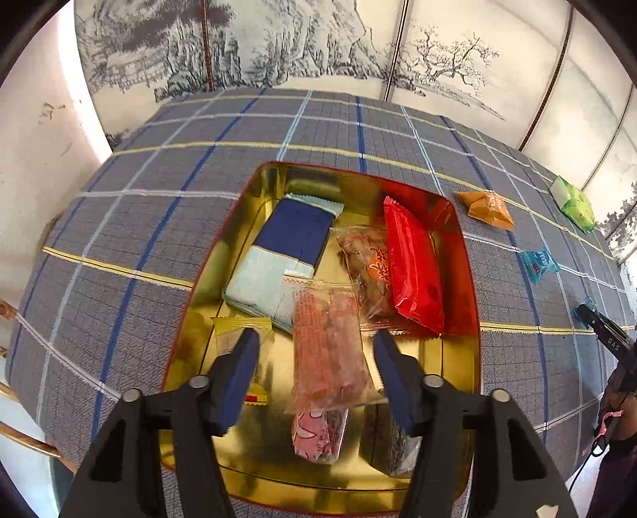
Question: Can you tell how far point <434, 95> is from the camera, in inches? A rough figure will do.
Answer: approx. 20 in

Question: How much distance separates the camera from point <157, 210>, in inches? A rough figure will do.
Answer: approx. 9 in

Question: the depth at point <237, 352>, in inches? A rough figure will do.
Answer: approx. 4 in

Question: depth from camera for point <272, 442>
Report lengths in inches. A rough figure will do.
Answer: approx. 5 in

Question: What's the range from the camera to point <389, 90>, in inches? A rough figure will do.
Answer: approx. 20 in

